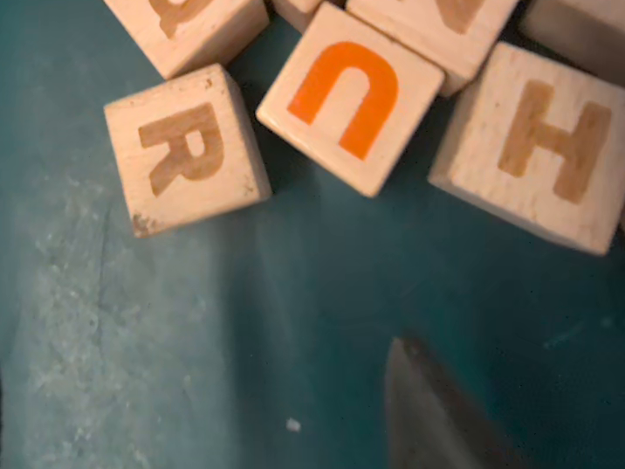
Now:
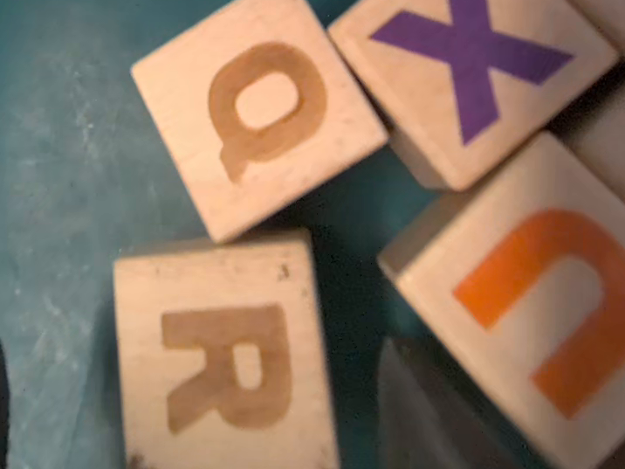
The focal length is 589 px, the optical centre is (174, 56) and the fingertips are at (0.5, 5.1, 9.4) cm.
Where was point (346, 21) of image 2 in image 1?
out of view
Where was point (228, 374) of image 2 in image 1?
[184, 151]
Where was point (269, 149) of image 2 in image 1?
[189, 14]
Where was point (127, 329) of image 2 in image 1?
[119, 144]
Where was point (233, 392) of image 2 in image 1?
[189, 161]
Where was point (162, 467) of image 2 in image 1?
[153, 216]
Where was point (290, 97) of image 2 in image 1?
out of view
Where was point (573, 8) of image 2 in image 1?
out of view
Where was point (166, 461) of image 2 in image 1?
[154, 212]
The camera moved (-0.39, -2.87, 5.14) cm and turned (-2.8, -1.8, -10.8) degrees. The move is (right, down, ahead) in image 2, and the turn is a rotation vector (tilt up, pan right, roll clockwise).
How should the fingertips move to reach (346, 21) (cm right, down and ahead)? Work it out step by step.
Same point in image 1: out of view, so can't triangulate
Estimated depth ≈ 9.4 cm
Right of the camera = (x - centre x) * depth / focal length = (346 - 174) * 9.4 / 589 = 2.7 cm
Down from the camera = (y - centre y) * depth / focal length = (21 - 56) * 9.4 / 589 = -0.6 cm
Offset = (right, down, depth) - fingertips = (2.7, -0.6, 9.4) - (0.5, 5.1, 9.4) = (2.2, -5.7, 0.0) cm
Between the fingers? no
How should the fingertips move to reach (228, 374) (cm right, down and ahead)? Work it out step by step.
Same point in image 1: (184, 151)
Lens distortion: small
Without the rotation = (184, 151) rotated by (2.8, 1.8, 10.8) degrees = (187, 124)
Shift in y = 124 - 374 = -250 px
Pixels from centre = 124 - 56 = 68 px
Depth = (focal length * move down - pixels from centre * move ahead) / shift = (589 * (-2.87) - 68 * 5.14) / (-250) = (-1690.43 - 349.52) / (-250) = -2039.95 / (-250) = 8.2 cm
Right of the camera ≈ 0.8 cm
Down from the camera ≈ 4.1 cm
Offset = (right, down, depth) - fingertips = (0.8, 4.1, 8.2) - (0.5, 5.1, 9.4) = (0.3, -1.0, -1.2) cm
Between the fingers? maybe
